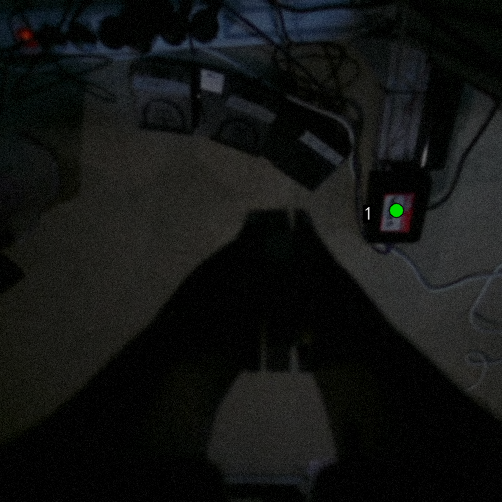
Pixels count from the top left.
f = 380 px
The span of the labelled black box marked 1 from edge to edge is 10.3 centimeters.
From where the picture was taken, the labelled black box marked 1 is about 64.2 centimeters away.
